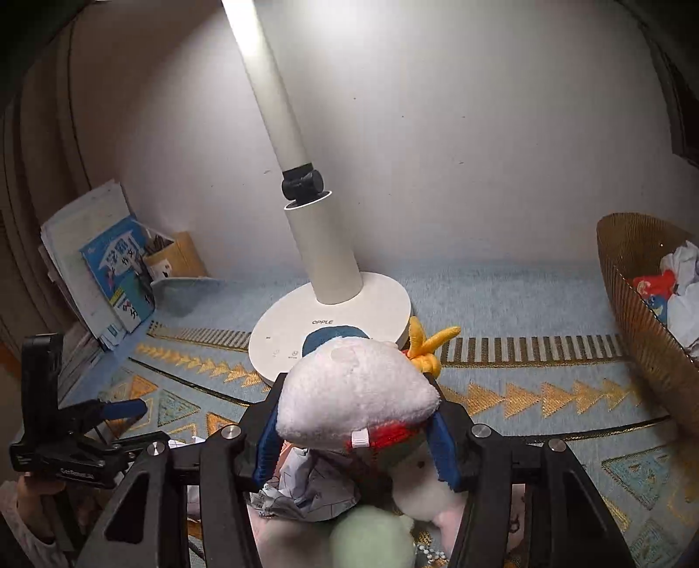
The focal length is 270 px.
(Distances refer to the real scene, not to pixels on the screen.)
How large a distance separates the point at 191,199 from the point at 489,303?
0.426 meters

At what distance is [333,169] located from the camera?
0.253m

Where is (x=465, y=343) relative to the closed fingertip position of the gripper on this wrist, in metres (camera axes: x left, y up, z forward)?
(-0.086, 0.010, 0.066)

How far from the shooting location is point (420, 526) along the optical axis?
9.4cm

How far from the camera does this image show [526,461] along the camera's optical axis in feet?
0.198

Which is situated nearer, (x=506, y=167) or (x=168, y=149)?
(x=506, y=167)

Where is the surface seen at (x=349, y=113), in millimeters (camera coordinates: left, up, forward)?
(3, 189, 211)

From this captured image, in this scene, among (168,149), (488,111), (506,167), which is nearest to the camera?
(488,111)

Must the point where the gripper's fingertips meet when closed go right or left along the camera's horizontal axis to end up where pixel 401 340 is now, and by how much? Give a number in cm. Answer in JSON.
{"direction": "right", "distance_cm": 3.6}

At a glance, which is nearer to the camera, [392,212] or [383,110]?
[383,110]

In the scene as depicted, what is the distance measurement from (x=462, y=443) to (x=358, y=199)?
0.251m

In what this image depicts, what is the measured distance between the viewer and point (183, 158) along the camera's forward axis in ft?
0.980

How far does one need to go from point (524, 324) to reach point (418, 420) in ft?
0.525

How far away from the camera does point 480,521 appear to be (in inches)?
1.60

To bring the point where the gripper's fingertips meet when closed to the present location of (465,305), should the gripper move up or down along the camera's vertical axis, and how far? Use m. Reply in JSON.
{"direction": "up", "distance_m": 0.040}

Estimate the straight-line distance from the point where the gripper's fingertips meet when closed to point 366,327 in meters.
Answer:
0.091

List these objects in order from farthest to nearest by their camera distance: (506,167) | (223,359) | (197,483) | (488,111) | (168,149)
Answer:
(168,149), (223,359), (506,167), (488,111), (197,483)

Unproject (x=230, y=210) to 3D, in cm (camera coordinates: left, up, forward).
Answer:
(17.0, 13.7, 33.0)

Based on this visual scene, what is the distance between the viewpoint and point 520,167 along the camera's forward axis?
187mm

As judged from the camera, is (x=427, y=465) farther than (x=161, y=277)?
No

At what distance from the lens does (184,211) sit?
360mm

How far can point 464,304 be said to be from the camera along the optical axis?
9.10 inches

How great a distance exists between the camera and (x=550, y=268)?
0.225 meters

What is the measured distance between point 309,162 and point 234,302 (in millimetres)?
243

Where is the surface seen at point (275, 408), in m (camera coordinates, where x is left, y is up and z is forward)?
(0.028, -0.036, 0.090)

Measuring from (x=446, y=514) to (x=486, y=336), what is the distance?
0.143 meters

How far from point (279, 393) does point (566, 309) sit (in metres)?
0.236
